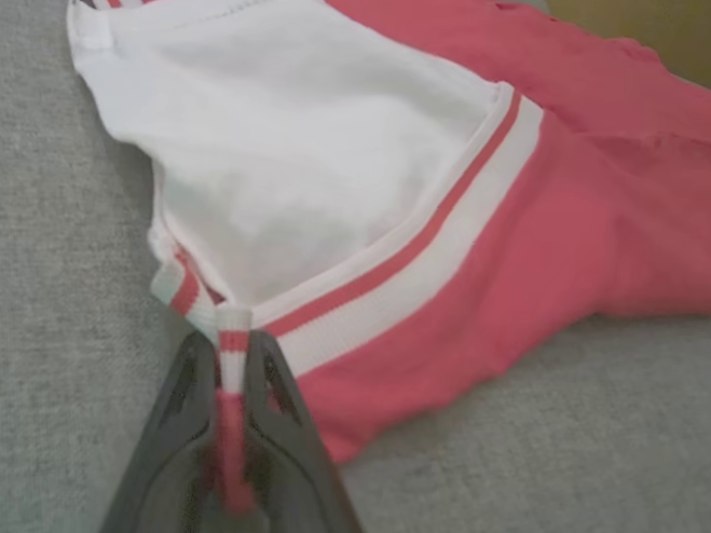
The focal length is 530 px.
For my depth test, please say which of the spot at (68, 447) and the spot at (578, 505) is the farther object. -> The spot at (578, 505) is more distant.
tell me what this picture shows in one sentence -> a gripper is pinching the striped edge of a red and white garment lying on a grey fabric-like surface.
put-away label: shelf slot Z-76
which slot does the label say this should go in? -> slot Z-76
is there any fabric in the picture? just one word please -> yes
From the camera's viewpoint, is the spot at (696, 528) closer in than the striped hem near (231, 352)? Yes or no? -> No
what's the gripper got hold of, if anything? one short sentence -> it's pinching the striped edge of a red and white piece of clothing.
